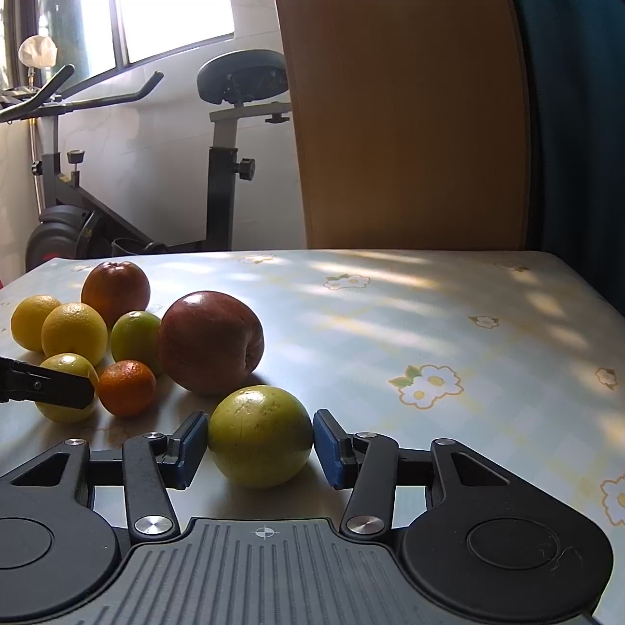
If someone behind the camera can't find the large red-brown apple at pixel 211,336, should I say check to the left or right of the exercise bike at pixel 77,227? right
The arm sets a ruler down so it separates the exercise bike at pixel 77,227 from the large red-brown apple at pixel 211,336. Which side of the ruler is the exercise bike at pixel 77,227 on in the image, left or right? left
